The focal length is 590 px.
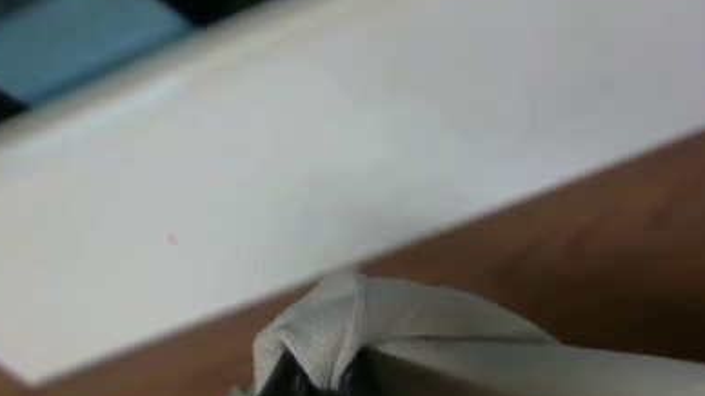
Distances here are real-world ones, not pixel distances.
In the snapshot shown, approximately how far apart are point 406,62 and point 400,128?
0.283ft

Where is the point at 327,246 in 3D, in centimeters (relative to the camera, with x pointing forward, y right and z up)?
(80.4, -3.4, -6.4)

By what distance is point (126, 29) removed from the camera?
1.967ft

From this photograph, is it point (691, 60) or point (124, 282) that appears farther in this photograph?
point (124, 282)

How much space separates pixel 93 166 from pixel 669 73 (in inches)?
26.65

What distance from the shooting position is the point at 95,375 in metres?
0.860

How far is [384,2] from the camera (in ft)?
1.899

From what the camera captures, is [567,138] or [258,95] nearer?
[258,95]

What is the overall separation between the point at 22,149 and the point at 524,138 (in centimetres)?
58.0

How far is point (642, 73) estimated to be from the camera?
0.695 m

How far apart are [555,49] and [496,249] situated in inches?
10.24

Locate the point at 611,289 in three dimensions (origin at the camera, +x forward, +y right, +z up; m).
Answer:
(0.679, 0.290, -0.102)

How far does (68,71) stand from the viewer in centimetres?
61.8

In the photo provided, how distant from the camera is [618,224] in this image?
0.730 m

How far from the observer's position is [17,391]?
0.868m

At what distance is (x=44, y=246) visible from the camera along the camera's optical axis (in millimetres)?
715

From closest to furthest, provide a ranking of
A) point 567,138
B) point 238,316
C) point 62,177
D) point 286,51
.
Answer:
point 286,51 < point 62,177 < point 567,138 < point 238,316

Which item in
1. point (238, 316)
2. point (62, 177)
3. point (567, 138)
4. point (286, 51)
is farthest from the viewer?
point (238, 316)

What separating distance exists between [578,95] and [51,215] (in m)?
0.640

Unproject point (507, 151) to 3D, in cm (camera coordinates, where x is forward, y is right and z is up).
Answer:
(74.3, 19.3, 5.9)

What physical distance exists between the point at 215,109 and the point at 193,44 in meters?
0.072

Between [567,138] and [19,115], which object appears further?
[567,138]

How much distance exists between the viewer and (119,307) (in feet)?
2.672
